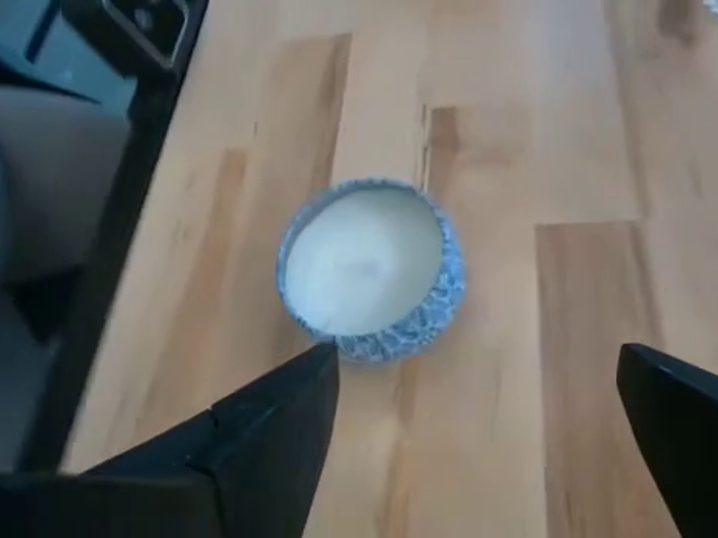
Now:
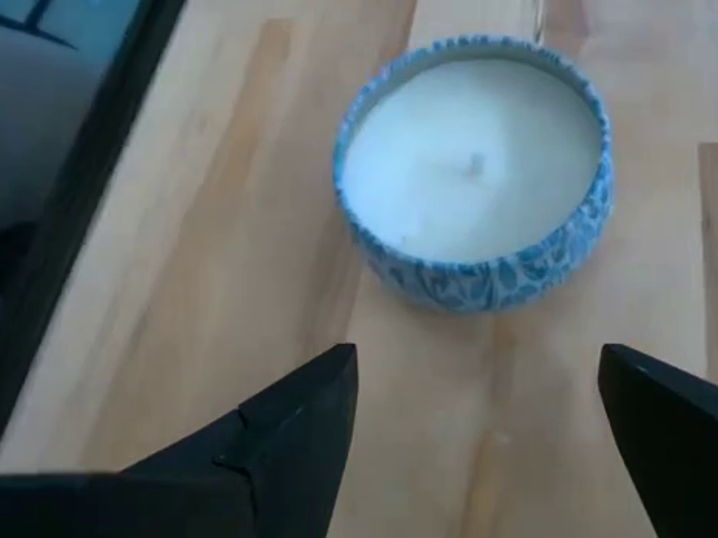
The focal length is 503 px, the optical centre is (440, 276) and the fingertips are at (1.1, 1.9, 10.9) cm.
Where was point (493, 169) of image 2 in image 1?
[382, 269]
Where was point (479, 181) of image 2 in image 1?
[373, 278]
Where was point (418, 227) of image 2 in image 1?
[336, 313]
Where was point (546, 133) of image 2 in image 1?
[413, 242]
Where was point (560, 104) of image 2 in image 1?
[422, 221]
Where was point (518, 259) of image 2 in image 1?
[392, 329]
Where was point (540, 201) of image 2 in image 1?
[408, 290]
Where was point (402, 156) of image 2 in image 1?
[323, 265]
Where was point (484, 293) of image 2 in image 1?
[379, 351]
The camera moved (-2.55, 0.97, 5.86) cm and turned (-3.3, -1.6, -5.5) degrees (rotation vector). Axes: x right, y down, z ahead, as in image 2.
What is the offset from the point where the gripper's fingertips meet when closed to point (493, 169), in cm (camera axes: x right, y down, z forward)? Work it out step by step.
Same point in image 1: (382, 269)
Lens distortion: small
Corrected for the turn = (382, 269) rotated by (3.3, 1.6, 5.5) degrees = (398, 235)
Shift in x = 398 − 493 = -95 px
Pixels from centre = 398 − 440 = -42 px
Depth = (focal length × move right − pixels from centre × move ahead) / shift = (503 × (-2.55) − (-42) × 5.86) / (-95) = (-1282.65 − (-246.12)) / (-95) = -1036.53 / (-95) = 10.9 cm
Right of the camera = (x − centre x) × depth / focal length = (493 − 440) × 10.9 / 503 = 1.1 cm
Down from the camera = (y − centre y) × depth / focal length = (169 − 276) × 10.9 / 503 = -2.3 cm
From the fingertips = (right, down, depth) − fingertips = (1.1, -2.3, 10.9) − (1.1, 1.9, 10.9) = (0.0, -4.2, 0.0) cm
Is that point where the fingertips would close? no
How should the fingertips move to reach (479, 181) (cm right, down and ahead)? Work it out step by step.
Same point in image 1: (373, 278)
Lens distortion: small
Corrected for the turn = (373, 278) rotated by (3.3, 1.6, 5.5) degrees = (389, 243)
Shift in x = 389 − 479 = -90 px
Pixels from centre = 389 − 440 = -51 px
Depth = (focal length × move right − pixels from centre × move ahead) / shift = (503 × (-2.55) − (-51) × 5.86) / (-90) = (-1282.65 − (-298.86)) / (-90) = -983.79 / (-90) = 10.9 cm
Right of the camera = (x − centre x) × depth / focal length = (479 − 440) × 10.9 / 503 = 0.8 cm
Down from the camera = (y − centre y) × depth / focal length = (181 − 276) × 10.9 / 503 = -2.1 cm
From the fingertips = (right, down, depth) − fingertips = (0.8, -2.1, 10.9) − (1.1, 1.9, 10.9) = (-0.3, -4.0, 0.0) cm
Is that point where the fingertips would close? no
